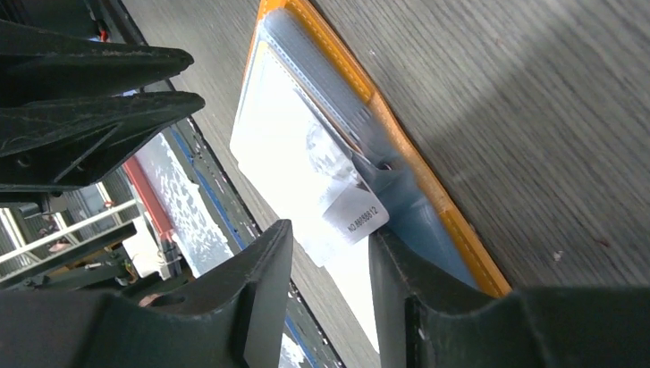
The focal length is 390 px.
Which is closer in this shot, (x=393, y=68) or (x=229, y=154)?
(x=393, y=68)

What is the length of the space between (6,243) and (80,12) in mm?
3528

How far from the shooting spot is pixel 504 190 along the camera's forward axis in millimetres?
101

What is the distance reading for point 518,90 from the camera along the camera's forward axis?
0.086 m

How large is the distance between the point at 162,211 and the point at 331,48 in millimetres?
685

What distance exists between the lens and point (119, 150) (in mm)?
202

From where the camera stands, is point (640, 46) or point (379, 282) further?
point (379, 282)

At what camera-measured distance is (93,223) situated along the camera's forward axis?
3.425 m

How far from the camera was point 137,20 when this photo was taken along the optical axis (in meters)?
0.331

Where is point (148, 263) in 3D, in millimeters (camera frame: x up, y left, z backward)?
(-203, 452, -1004)

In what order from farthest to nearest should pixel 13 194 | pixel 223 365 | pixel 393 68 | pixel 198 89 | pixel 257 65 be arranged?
pixel 198 89
pixel 13 194
pixel 257 65
pixel 393 68
pixel 223 365

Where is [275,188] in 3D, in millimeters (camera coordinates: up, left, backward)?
(-2, 22, -172)

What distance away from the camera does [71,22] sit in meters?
0.372

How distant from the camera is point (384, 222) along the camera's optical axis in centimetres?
13.1

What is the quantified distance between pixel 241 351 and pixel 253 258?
0.105ft

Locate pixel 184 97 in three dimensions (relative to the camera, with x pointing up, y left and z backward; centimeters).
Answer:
(4.1, 6.7, -18.6)

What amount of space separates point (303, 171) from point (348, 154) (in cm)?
2.9

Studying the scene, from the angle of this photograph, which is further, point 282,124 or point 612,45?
point 282,124

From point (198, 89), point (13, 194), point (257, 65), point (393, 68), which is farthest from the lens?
point (198, 89)

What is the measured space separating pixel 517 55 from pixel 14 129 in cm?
17.2

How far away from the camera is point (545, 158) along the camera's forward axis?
0.088m

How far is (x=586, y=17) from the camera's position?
0.228 feet

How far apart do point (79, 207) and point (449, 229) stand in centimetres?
384.0
